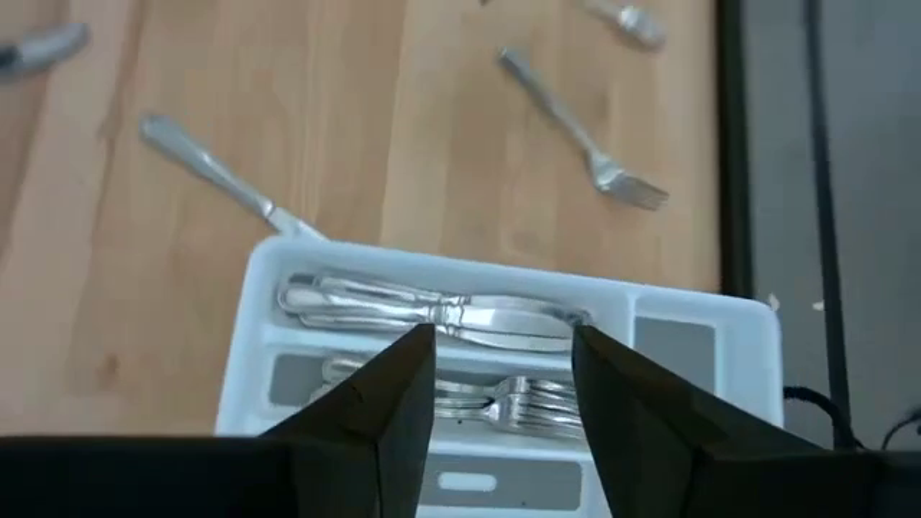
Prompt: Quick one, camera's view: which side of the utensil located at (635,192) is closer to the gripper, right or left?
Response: left

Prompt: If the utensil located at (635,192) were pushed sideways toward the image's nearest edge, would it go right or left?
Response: right

